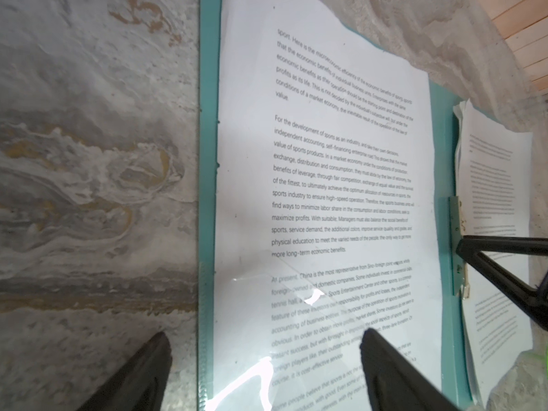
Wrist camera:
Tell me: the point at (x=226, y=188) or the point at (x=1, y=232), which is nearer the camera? That's the point at (x=1, y=232).
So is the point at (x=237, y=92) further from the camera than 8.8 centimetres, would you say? Yes
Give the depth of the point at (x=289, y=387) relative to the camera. The camera is 12.7 centimetres from the point at (x=289, y=387).
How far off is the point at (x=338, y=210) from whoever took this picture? Around 15.5 centimetres.
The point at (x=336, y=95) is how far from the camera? 16.1 centimetres from the camera.
